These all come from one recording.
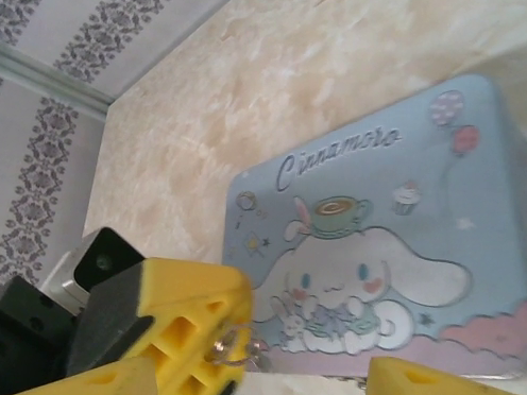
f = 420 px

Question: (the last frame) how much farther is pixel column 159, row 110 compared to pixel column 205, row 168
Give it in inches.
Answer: 5.6 inches.

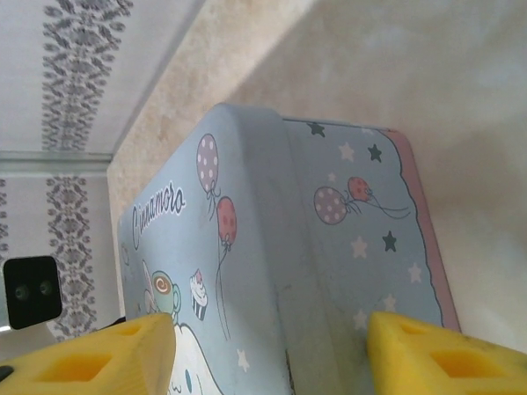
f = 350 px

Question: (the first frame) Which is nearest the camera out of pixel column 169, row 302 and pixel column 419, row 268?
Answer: Pixel column 169, row 302.

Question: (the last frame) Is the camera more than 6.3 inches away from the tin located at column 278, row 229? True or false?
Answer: False.

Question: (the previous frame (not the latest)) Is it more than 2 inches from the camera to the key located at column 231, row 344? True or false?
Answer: True.

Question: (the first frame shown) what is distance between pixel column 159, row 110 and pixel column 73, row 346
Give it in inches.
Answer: 20.0 inches.

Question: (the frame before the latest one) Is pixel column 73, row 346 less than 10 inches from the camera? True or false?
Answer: True.

